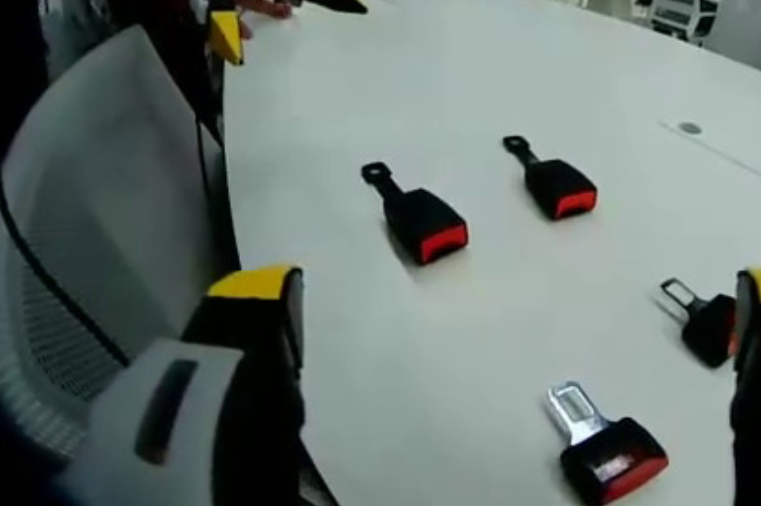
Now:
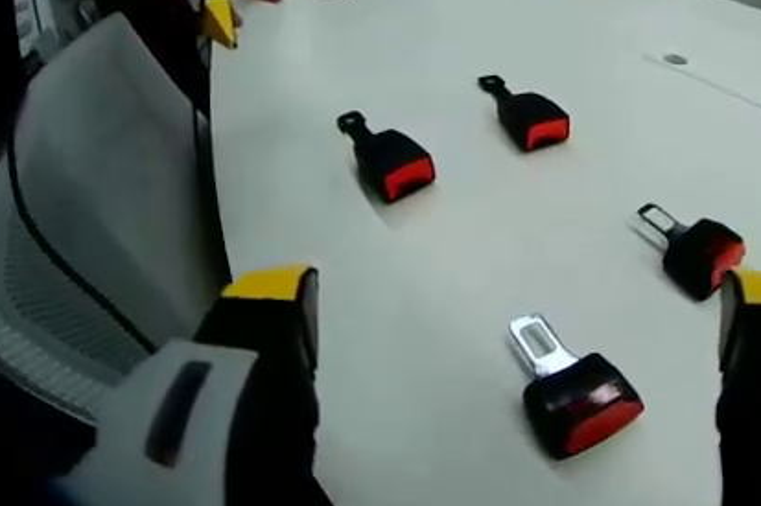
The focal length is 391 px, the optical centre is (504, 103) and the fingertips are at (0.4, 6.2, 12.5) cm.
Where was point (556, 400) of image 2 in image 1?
[591, 459]
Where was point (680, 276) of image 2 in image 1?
[698, 348]
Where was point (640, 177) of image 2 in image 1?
[660, 247]
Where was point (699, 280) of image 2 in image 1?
[715, 351]
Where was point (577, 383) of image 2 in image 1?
[610, 444]
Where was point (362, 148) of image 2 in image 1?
[391, 204]
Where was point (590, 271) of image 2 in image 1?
[617, 341]
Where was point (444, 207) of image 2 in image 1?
[476, 273]
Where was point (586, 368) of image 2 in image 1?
[619, 431]
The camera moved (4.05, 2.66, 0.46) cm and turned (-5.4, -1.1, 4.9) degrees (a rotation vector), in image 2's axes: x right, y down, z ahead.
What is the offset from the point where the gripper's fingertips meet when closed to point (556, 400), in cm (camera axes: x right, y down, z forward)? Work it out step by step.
Same point in image 1: (591, 459)
Lens distortion: too large to triangulate
Depth ≈ 13.9 cm
Right of the camera ≈ 2.4 cm
Down from the camera ≈ 13.6 cm
From the fingertips = (right, down, depth) - fingertips = (2.4, 13.6, 13.9) - (0.4, 6.2, 12.5) = (2.0, 7.4, 1.4) cm
Between the fingers? no
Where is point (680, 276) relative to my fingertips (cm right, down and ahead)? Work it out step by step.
Same point in image 1: (698, 348)
Lens distortion: too large to triangulate
Depth ≈ 22.3 cm
Right of the camera ≈ 11.8 cm
Down from the camera ≈ 11.6 cm
From the fingertips = (right, down, depth) - fingertips = (11.8, 11.6, 22.3) - (0.4, 6.2, 12.5) = (11.4, 5.4, 9.8) cm
Between the fingers? no
